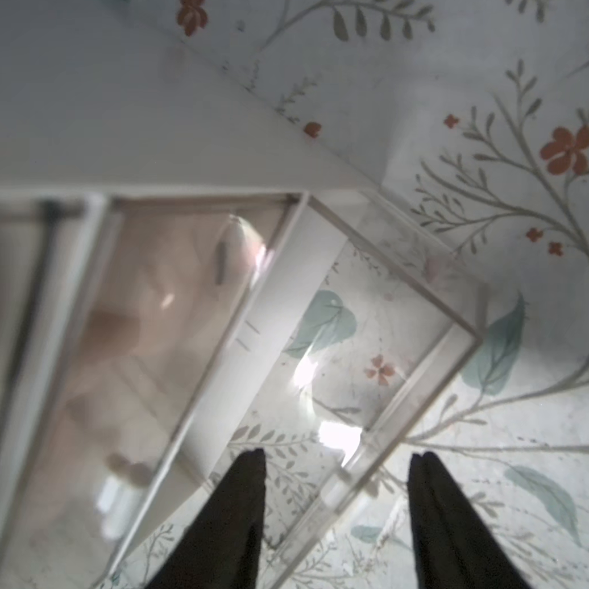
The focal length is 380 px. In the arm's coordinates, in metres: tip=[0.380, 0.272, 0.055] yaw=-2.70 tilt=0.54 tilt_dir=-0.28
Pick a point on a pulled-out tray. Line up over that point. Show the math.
Pulled-out tray: pixel (378, 344)
Where the gripper would land: (395, 391)
Gap right in the image ≈ -0.007 m
Gap up in the image ≈ 0.016 m
Image right, in the arm's axes = (cos(yaw), sin(yaw)) = (cos(-2.70), sin(-2.70)) = (-0.904, -0.427)
Image up, in the arm's axes = (-sin(yaw), cos(yaw)) = (0.427, -0.904)
Move = gap right × image right + gap up × image up = -0.007 × (-0.904, -0.427) + 0.016 × (0.427, -0.904) = (0.013, -0.011) m
Goal = tip + move = (0.380, 0.272) + (0.013, -0.011) = (0.393, 0.261) m
Length of the move = √(0.013² + (-0.011)²) = 0.017 m
Already lined up (within 0.02 m)? 0.017 < 0.02, so yes
